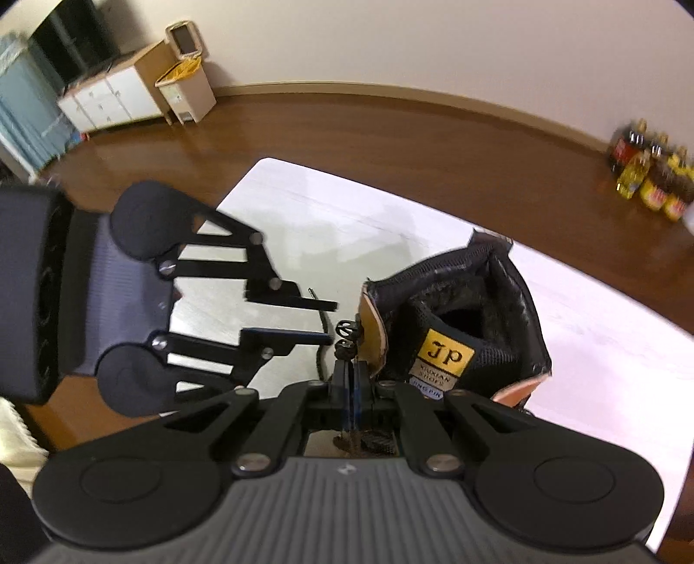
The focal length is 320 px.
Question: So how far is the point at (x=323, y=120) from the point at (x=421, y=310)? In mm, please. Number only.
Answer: 1650

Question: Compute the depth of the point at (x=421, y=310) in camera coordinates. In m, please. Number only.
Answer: 0.185

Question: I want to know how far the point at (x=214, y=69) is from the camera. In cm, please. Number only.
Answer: 167.5

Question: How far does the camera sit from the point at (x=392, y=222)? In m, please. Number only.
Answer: 0.404

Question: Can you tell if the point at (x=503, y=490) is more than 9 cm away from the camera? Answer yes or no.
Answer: No

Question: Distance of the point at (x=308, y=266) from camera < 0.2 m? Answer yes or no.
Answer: No

